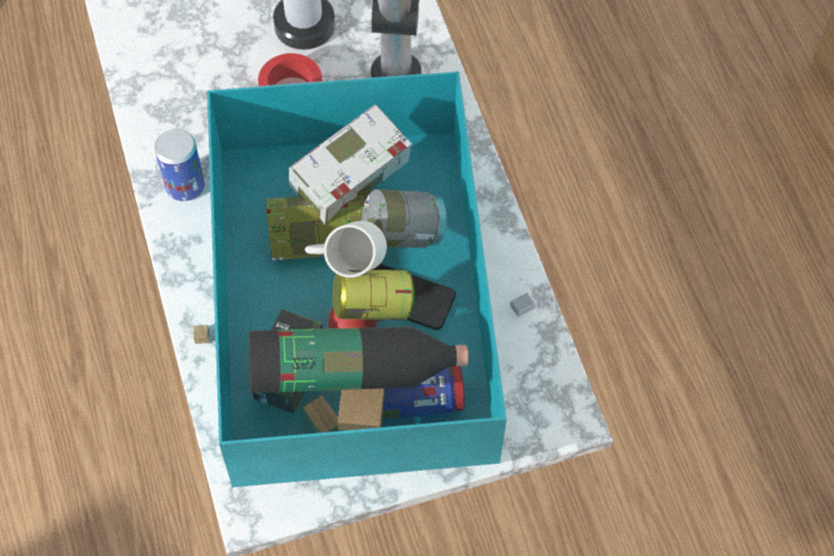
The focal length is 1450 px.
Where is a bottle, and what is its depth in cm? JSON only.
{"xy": [347, 359], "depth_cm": 202.3}
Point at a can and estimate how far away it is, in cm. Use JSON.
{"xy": [373, 295], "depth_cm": 213.6}
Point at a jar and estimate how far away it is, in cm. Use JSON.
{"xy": [407, 217], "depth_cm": 220.5}
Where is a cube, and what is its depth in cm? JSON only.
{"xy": [201, 334], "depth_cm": 224.1}
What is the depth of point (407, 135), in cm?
243.8
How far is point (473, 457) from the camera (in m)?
2.132
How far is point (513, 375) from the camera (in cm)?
223.5
